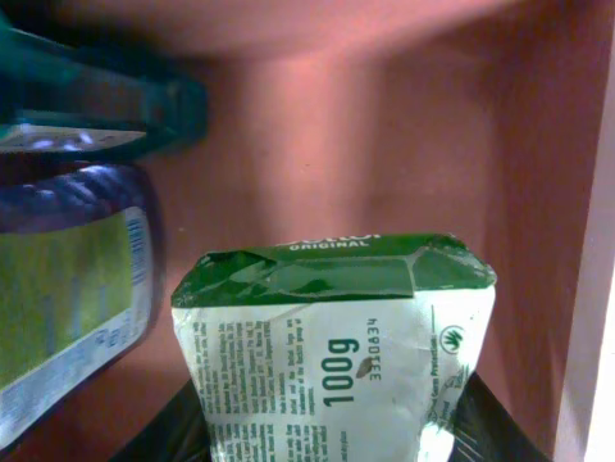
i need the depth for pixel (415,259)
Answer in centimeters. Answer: 6.8 centimeters or so.
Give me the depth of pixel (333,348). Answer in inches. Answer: Looks like 2.6 inches.
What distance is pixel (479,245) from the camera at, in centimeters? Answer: It's 17.1 centimeters away.
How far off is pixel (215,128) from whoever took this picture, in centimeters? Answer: About 17.6 centimeters.
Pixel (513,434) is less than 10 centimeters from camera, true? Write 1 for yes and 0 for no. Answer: 1
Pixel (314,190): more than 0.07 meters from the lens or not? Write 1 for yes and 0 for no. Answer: 1
